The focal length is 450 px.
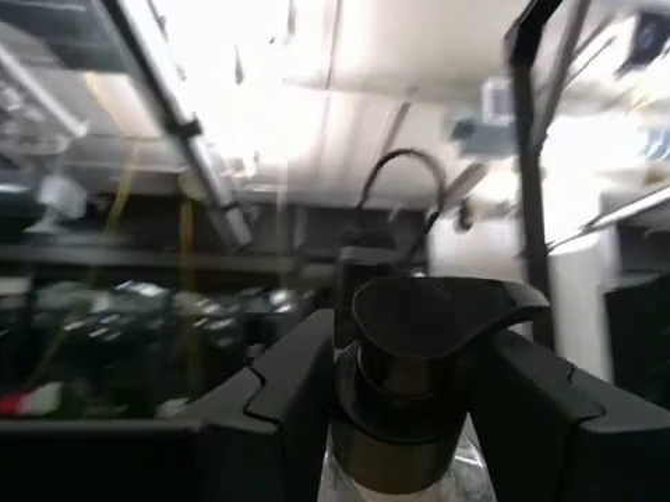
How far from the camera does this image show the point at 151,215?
4938 millimetres

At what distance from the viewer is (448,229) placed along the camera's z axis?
472.9 cm

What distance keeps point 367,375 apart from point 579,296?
3.71 meters

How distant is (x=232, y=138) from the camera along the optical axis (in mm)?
3763

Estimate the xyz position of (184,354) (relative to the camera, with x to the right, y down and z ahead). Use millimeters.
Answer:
(-1425, 994, 4370)

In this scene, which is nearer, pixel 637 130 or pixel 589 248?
pixel 637 130

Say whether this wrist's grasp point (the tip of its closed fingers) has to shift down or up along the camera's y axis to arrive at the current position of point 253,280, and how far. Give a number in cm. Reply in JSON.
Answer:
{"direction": "down", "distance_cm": 29.6}

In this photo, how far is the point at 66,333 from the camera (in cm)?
433.5

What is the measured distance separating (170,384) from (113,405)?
19.31 inches

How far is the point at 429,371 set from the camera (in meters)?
0.08

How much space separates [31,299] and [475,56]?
176.18 inches

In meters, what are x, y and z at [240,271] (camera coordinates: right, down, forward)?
(-0.983, 0.215, 4.815)

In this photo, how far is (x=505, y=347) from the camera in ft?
0.27

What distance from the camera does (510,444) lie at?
7.6cm

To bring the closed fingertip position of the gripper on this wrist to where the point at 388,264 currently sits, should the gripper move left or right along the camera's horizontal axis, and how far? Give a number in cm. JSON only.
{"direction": "right", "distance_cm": 3.1}

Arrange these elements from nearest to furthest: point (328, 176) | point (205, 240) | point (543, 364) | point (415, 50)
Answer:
point (543, 364) → point (415, 50) → point (328, 176) → point (205, 240)

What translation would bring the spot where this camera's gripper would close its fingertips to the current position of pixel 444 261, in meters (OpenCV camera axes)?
(1.135, 0.091, 4.576)

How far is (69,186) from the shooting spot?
179.48 inches

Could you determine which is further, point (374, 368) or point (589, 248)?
point (589, 248)

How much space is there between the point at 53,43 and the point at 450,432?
2883 millimetres

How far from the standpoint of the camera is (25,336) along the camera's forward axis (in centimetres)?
429.3

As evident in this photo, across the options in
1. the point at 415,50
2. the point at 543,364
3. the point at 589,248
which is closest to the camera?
the point at 543,364

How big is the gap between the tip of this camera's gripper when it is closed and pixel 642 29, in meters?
2.85

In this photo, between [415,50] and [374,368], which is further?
[415,50]

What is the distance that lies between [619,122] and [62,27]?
11.152 feet

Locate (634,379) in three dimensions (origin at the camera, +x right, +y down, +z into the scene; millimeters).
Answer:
(1696, 732, 2449)

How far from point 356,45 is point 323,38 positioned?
0.21 m
